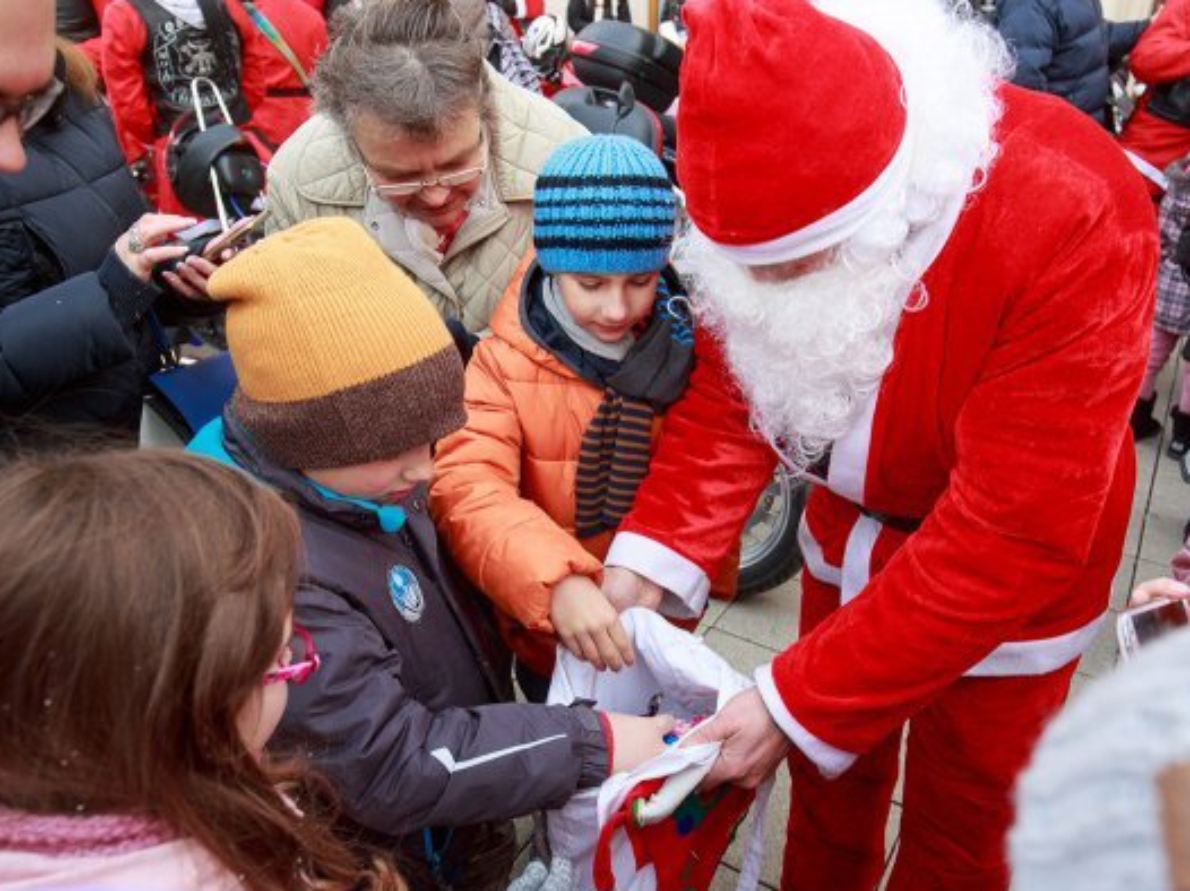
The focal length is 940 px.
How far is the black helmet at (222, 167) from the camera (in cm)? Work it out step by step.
Opposite edges: (215, 122), (215, 218)
Real span ≈ 24.5 cm
Span in pixels = 218 − 122 = 96 px
Distance from the camera = focal length × real span / span in pixels = 940 × 24.5 / 96 = 239.9 cm
